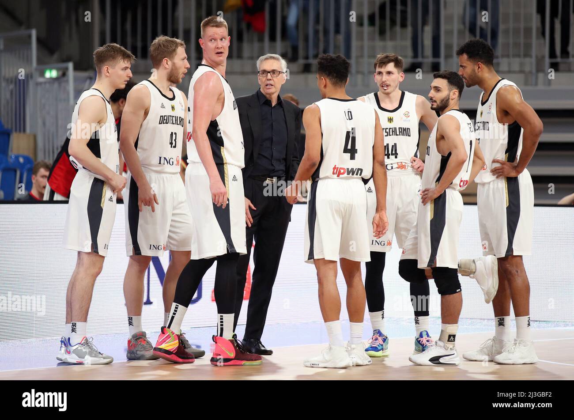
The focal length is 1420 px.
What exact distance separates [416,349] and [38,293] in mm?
3100

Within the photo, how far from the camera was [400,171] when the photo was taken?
35.2 ft

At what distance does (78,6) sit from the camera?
25.0m

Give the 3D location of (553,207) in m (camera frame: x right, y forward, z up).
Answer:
(2.62, 13.98, 0.03)

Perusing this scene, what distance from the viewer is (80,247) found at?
30.2ft

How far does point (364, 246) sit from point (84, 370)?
1.93 meters

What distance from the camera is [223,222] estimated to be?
868 centimetres

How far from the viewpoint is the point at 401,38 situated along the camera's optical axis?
75.0 ft

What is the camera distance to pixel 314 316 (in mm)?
13805

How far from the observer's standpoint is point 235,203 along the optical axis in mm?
8852

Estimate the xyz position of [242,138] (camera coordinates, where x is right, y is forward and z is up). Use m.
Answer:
(-0.29, 9.34, 0.47)

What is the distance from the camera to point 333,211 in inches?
351

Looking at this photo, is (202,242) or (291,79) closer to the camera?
(202,242)

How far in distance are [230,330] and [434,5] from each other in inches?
561

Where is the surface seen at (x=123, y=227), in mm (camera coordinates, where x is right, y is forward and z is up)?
(-1384, 12008, -146)

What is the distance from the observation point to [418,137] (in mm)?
10898

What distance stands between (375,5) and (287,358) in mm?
14106

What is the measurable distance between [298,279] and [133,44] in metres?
11.1

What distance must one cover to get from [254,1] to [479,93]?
14.2ft
